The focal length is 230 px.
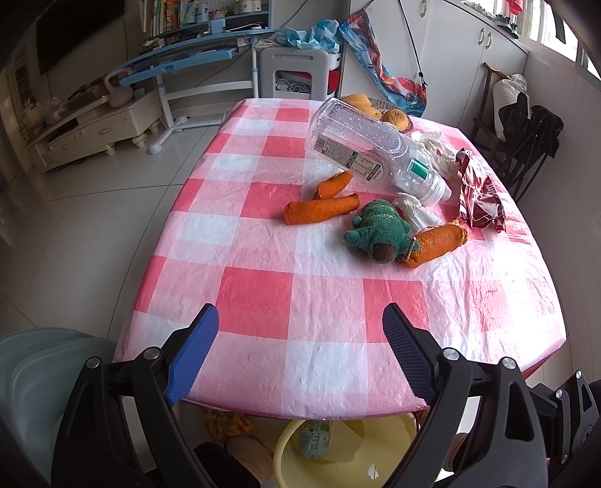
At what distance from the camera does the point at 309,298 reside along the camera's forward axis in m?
0.170

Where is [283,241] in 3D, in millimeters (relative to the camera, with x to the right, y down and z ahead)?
(-14, -2, 200)

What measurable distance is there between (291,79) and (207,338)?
1226 mm

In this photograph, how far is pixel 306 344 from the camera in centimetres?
14.8

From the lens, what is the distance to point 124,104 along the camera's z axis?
0.866m

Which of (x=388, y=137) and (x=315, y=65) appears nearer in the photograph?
(x=388, y=137)

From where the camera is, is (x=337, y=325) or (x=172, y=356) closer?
(x=172, y=356)

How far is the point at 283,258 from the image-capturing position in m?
0.189

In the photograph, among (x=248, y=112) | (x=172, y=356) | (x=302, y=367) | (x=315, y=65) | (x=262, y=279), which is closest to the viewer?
(x=172, y=356)

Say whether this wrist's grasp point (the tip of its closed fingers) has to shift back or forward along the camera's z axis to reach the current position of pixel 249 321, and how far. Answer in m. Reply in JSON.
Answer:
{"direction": "forward", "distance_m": 0.026}

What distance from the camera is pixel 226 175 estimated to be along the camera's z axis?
9.89 inches

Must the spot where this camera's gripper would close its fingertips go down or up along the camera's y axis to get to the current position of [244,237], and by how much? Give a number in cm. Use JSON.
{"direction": "up", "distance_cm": 4.0}

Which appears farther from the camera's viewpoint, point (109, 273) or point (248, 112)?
point (109, 273)

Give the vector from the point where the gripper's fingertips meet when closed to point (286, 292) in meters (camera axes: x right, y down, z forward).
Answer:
(-0.010, 0.002, 0.041)

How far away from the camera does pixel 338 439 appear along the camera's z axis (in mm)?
379

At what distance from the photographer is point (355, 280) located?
0.181 m

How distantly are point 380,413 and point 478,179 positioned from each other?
0.309 metres

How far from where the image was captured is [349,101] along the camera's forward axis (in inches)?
13.02

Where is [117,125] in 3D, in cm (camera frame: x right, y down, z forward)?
(-108.1, -70.6, 91.4)

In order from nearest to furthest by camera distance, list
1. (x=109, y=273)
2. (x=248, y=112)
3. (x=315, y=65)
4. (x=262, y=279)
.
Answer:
1. (x=262, y=279)
2. (x=248, y=112)
3. (x=109, y=273)
4. (x=315, y=65)

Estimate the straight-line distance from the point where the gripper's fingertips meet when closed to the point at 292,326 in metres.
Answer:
0.035

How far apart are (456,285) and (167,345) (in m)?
0.225

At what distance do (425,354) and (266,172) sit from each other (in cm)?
24.1

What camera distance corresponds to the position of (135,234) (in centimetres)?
72.7

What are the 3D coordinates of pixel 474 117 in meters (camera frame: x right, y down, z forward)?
(1.106, -0.798, 0.973)

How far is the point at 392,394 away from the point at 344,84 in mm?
1272

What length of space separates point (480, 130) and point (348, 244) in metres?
1.522
